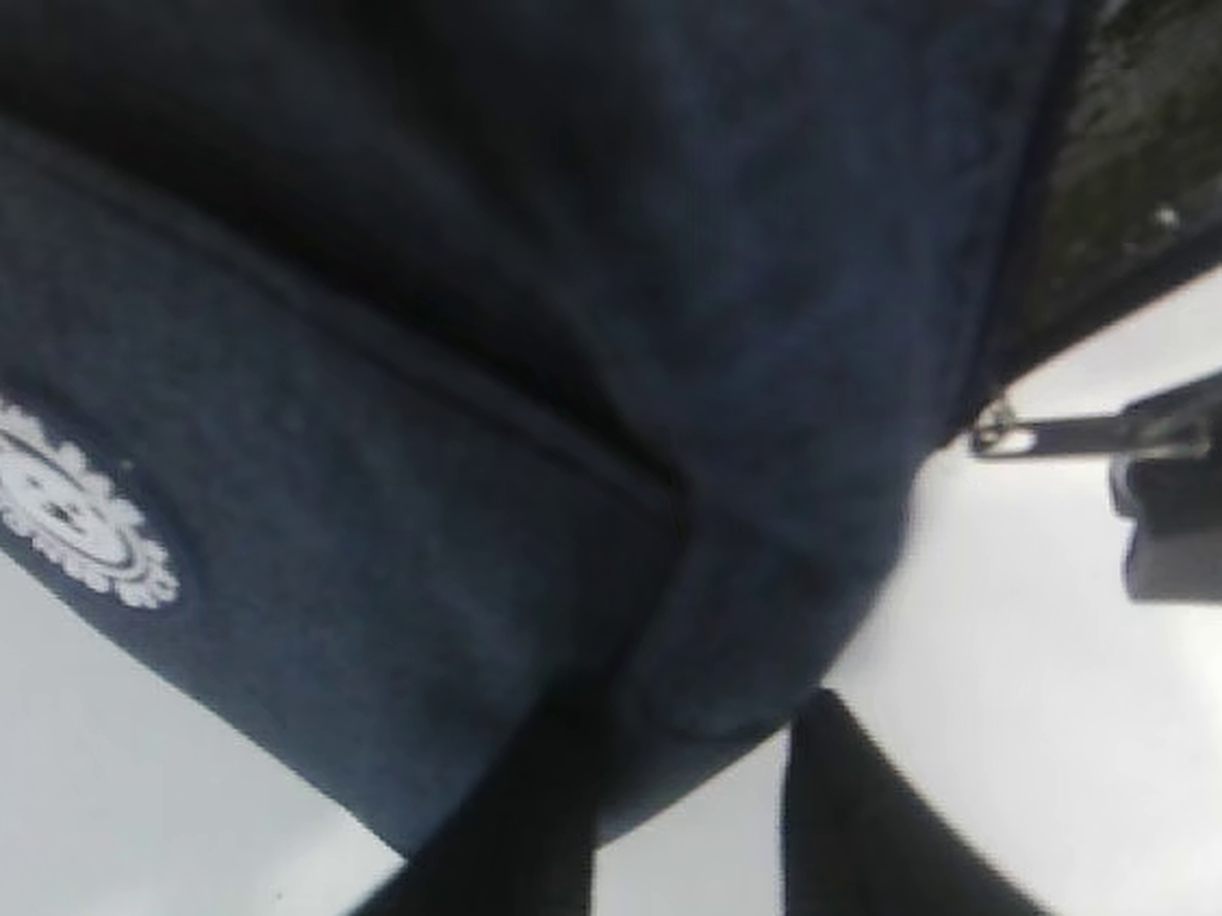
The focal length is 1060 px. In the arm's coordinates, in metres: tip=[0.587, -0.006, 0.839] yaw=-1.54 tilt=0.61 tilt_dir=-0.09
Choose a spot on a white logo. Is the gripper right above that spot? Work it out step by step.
White logo: pixel (40, 482)
Going straight down, the gripper lands at: (693, 801)
Offset right in the image ≈ -0.075 m
Offset up in the image ≈ 0.035 m
Image right, in the arm's axes = (cos(yaw), sin(yaw)) = (cos(-1.54), sin(-1.54)) = (0.031, -1.000)
Image up, in the arm's axes = (-sin(yaw), cos(yaw)) = (1.000, 0.031)
Move = offset right × image right + offset up × image up = -0.075 × (0.031, -1.000) + 0.035 × (1.000, 0.031) = (0.033, 0.076) m
New position = tip + move = (0.587, -0.006) + (0.033, 0.076) = (0.620, 0.070) m
Distance to move = √(0.033² + 0.076²) = 0.083 m
Lined up (within 0.02 m)? 0.083 ≥ 0.02, so no
